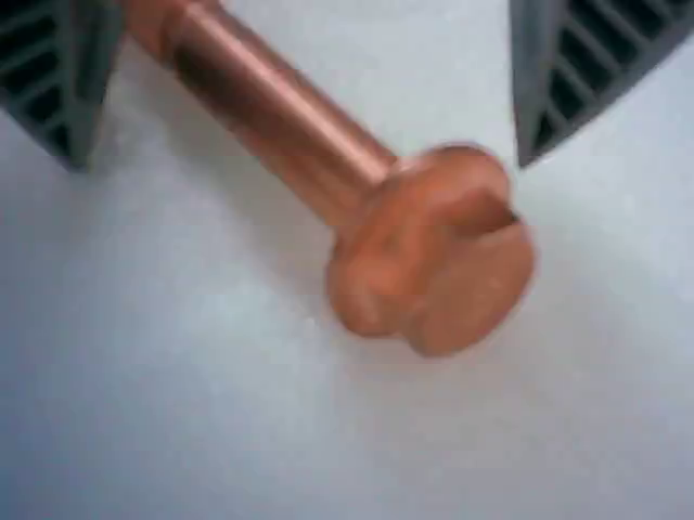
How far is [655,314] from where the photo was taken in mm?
118

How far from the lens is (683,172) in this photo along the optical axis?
0.11 metres

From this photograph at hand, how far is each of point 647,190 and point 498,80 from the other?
0.136ft

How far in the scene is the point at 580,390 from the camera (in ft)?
0.44

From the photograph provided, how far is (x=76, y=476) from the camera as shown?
16.3 cm

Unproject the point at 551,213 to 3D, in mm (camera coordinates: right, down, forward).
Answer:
(49, -9, 113)

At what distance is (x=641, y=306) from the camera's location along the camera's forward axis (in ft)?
0.39

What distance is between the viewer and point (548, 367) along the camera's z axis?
0.13 metres

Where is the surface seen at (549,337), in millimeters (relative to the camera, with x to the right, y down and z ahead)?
(55, 22, 128)

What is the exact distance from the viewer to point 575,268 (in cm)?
11.7

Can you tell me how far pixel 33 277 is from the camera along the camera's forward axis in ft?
0.52

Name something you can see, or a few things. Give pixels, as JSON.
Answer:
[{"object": "copper bolt", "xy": [422, 260]}]
